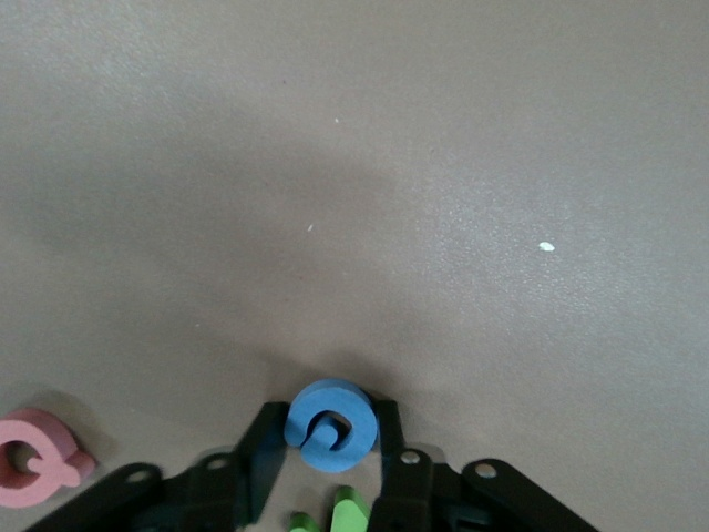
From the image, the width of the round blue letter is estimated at 3.2 centimeters.
